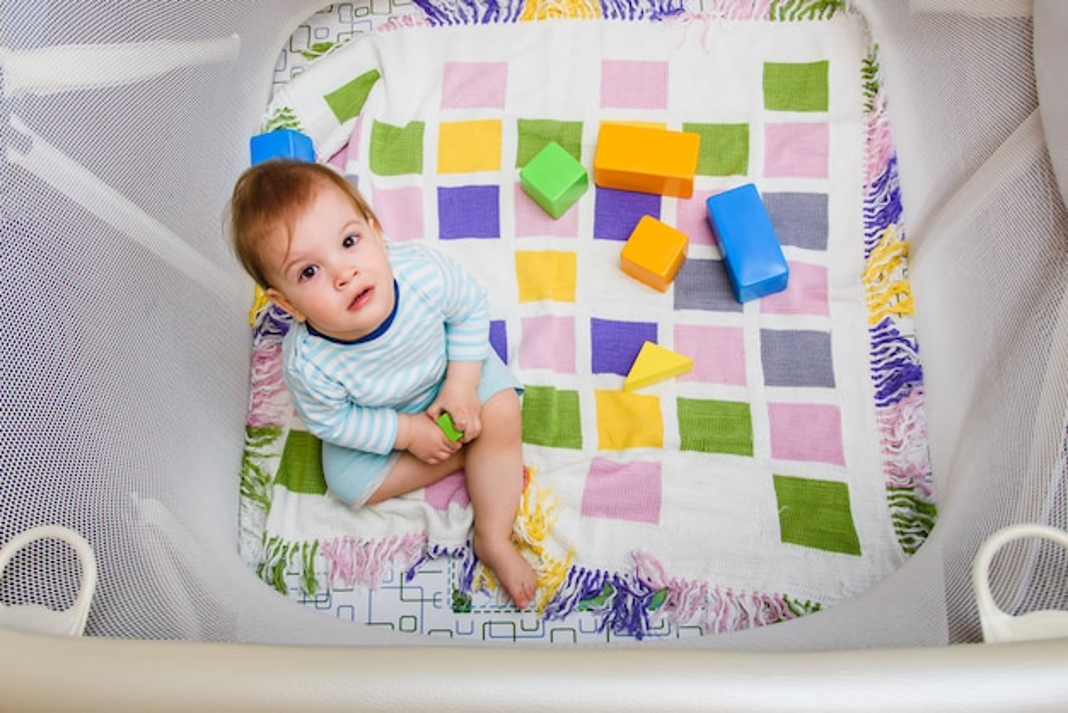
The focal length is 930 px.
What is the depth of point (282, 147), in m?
1.166
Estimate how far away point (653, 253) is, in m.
1.110
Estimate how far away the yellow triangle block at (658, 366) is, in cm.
108.3
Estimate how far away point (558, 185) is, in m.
1.148
